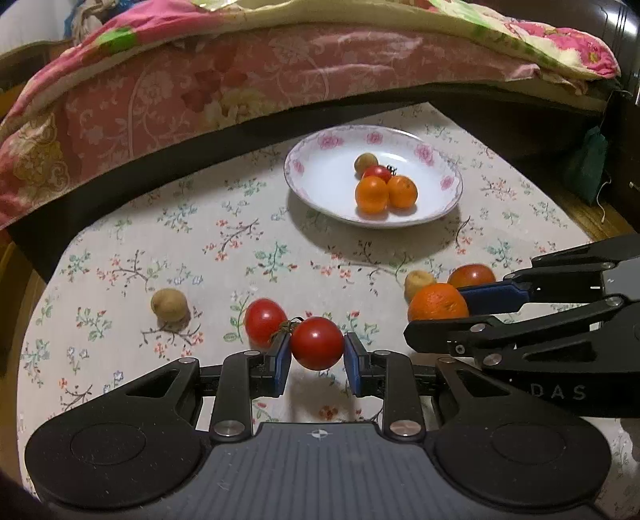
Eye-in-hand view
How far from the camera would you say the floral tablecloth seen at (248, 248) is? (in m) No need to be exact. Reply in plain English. I'd estimate 0.27 metres.
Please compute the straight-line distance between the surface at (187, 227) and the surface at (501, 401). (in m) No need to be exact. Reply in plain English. Close to 0.30 metres.
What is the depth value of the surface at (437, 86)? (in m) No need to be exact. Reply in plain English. Maybe 0.39 metres.
